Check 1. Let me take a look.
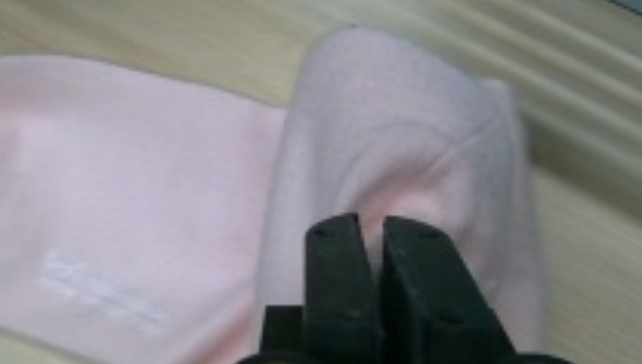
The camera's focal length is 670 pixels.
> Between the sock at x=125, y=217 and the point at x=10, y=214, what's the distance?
3.6 centimeters.
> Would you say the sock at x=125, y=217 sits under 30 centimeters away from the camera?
Yep.
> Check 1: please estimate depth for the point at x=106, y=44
19.9 centimeters.
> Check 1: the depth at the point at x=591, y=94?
16.8 centimeters.
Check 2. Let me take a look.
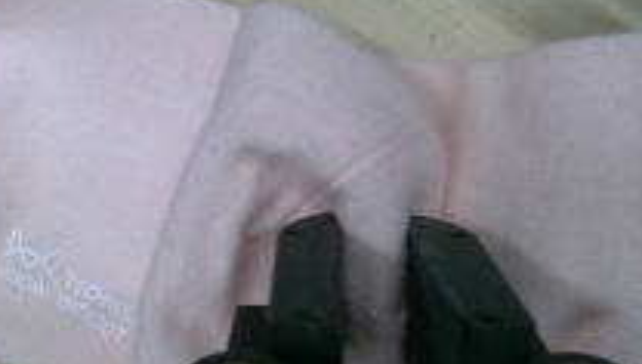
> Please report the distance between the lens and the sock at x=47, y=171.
13.4 centimeters.
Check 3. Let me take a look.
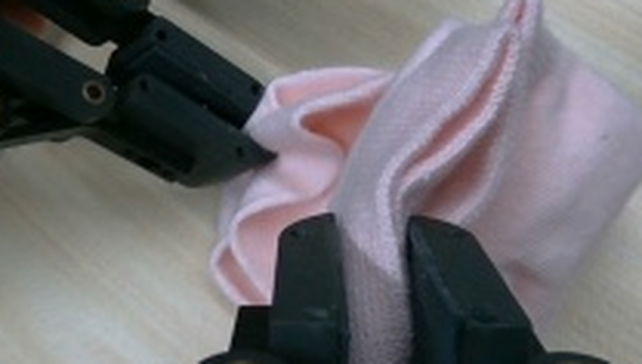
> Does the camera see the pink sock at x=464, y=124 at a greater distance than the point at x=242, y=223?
Nope.
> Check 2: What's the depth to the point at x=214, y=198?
10.6 centimeters.
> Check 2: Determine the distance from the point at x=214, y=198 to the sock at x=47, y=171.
4.8 centimeters.
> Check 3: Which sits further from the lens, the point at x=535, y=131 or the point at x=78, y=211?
The point at x=78, y=211.
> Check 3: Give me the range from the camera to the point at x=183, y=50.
15.5 centimeters.
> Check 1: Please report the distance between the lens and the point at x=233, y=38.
19.1 centimeters.
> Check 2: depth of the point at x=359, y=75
10.4 centimeters.
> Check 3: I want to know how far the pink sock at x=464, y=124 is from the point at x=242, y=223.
6.3 centimeters.
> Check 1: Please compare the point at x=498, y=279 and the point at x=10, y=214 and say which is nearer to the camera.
The point at x=498, y=279.
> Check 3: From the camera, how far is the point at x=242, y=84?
16.4 centimeters.
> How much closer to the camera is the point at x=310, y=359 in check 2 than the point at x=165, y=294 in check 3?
10.5 centimeters.
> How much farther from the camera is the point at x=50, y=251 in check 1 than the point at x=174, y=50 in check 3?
3.4 centimeters.
